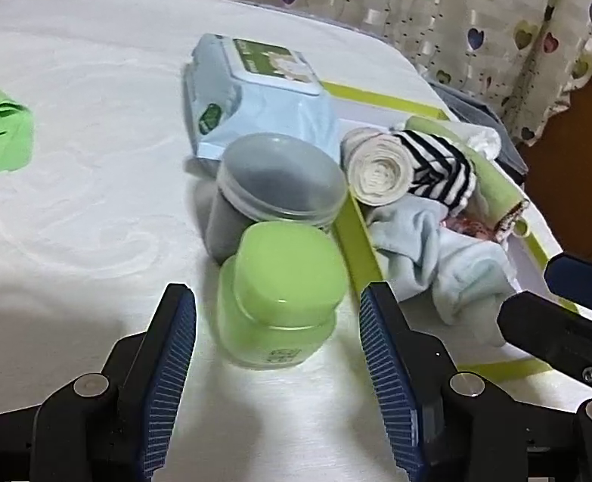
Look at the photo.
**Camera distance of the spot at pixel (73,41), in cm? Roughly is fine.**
Approximately 38 cm.

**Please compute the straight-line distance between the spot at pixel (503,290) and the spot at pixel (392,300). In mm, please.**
Roughly 158 mm in a straight line.

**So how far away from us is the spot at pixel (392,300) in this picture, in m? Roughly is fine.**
I'd say 0.11 m.

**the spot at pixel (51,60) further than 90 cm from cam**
No.

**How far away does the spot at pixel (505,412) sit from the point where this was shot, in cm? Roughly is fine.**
Estimated at 7 cm.

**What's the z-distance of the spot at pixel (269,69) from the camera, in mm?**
306 mm from the camera.

